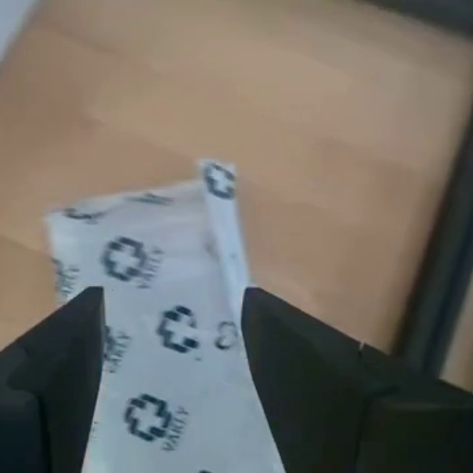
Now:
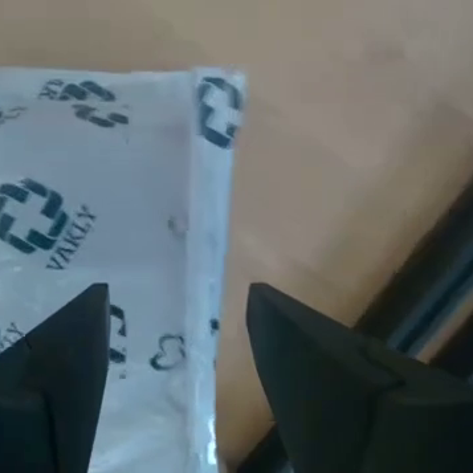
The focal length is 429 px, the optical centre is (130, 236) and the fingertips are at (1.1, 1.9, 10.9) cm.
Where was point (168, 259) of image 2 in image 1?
[211, 271]
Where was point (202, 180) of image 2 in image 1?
[219, 219]
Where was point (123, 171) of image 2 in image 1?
[175, 224]
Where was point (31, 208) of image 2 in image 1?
[125, 254]
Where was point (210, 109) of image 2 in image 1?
[213, 180]
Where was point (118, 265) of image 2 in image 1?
[182, 280]
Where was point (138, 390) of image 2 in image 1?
[211, 367]
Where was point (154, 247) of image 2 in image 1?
[201, 264]
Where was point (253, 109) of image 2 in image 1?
[256, 192]
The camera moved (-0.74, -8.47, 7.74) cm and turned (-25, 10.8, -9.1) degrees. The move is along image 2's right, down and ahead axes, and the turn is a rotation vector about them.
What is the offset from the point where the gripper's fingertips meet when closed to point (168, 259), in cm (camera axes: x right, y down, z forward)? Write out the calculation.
Match in image 1: (211, 271)
Lens distortion: small
Corrected for the turn = (211, 271) rotated by (25, -10.8, 9.1) degrees = (139, 85)
Disparity in y = 85 - 259 = -174 px
Pixels from centre = 85 - 236 = -151 px
Depth = (focal length * move down - pixels from centre * move ahead) / disparity = (429 * (-8.47) - (-151) * 7.74) / (-174) = (-3633.63 - (-1168.74)) / (-174) = -2464.89 / (-174) = 14.2 cm
Right of the camera = (x - centre x) * depth / focal length = (168 - 130) * 14.2 / 429 = 1.3 cm
Down from the camera = (y - centre y) * depth / focal length = (259 - 236) * 14.2 / 429 = 0.8 cm
From the fingertips = (right, down, depth) - fingertips = (1.3, 0.8, 14.2) - (1.1, 1.9, 10.9) = (0.2, -1.1, 3.3) cm
Between the fingers? no
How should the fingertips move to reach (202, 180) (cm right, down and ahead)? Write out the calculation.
Match in image 1: (219, 219)
Lens distortion: small
Corrected for the turn = (219, 219) rotated by (25, -10.8, 9.1) degrees = (159, 28)
Disparity in y = 28 - 180 = -152 px
Pixels from centre = 28 - 236 = -208 px
Depth = (focal length * move down - pixels from centre * move ahead) / disparity = (429 * (-8.47) - (-208) * 7.74) / (-152) = (-3633.63 - (-1609.92)) / (-152) = -2023.71 / (-152) = 13.3 cm
Right of the camera = (x - centre x) * depth / focal length = (202 - 130) * 13.3 / 429 = 2.2 cm
Down from the camera = (y - centre y) * depth / focal length = (180 - 236) * 13.3 / 429 = -1.7 cm
From the fingertips = (right, down, depth) - fingertips = (2.2, -1.7, 13.3) - (1.1, 1.9, 10.9) = (1.1, -3.6, 2.4) cm
Between the fingers? no
